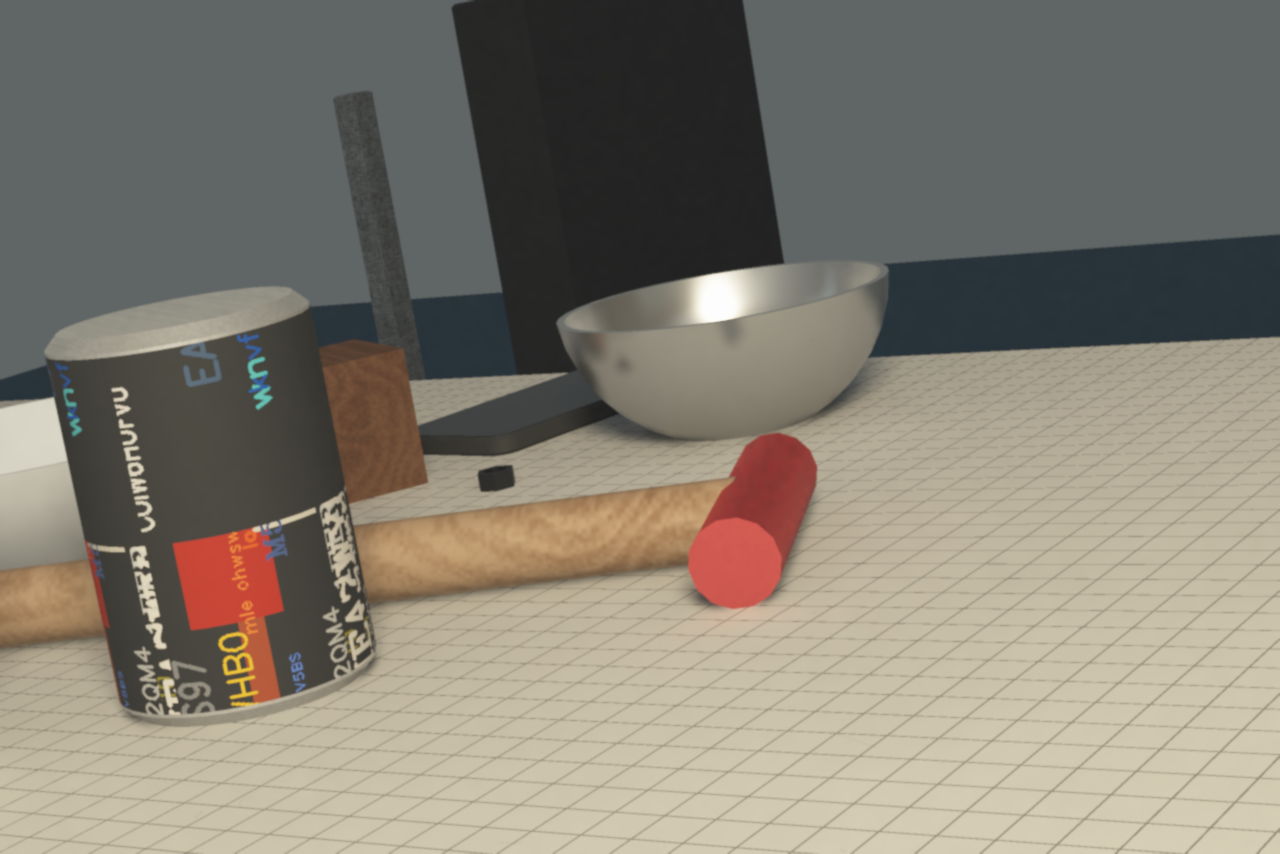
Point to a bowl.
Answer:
(732, 355)

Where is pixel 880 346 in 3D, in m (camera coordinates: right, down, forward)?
(0.464, -0.155, 4.835)

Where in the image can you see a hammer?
[524, 545]

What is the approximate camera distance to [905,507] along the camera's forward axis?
0.797 m

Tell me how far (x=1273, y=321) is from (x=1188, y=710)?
399.0 centimetres

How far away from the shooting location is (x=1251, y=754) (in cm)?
53.2

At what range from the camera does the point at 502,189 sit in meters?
3.248

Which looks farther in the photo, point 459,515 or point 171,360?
point 459,515

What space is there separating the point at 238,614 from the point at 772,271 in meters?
0.397

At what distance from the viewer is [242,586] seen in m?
0.675

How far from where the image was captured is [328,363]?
3.103 feet

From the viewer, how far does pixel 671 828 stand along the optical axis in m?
0.547

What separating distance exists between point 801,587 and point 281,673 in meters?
0.152

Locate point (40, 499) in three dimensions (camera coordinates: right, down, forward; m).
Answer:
(-0.202, 0.024, 0.842)

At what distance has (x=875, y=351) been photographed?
479.1cm

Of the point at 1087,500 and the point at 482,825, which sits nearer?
the point at 482,825

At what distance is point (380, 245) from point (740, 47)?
0.759m

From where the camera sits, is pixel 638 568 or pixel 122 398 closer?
pixel 122 398

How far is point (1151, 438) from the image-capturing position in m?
0.833
